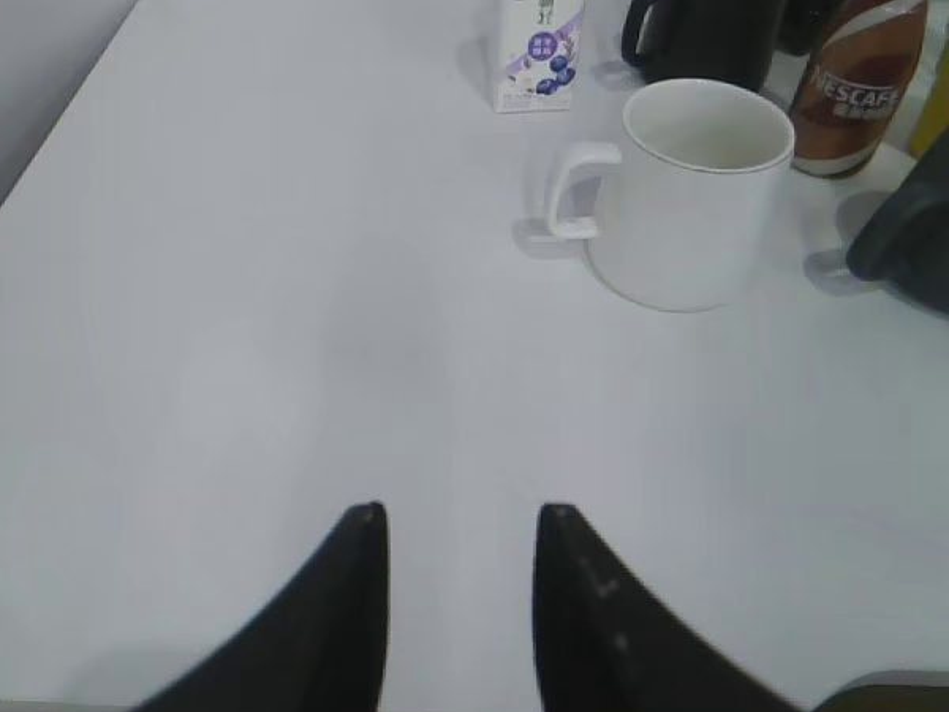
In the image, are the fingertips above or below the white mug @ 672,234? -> below
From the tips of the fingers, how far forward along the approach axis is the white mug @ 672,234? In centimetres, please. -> 27.1
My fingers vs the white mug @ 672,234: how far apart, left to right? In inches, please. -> right: 4.2
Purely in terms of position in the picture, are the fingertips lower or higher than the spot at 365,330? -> lower
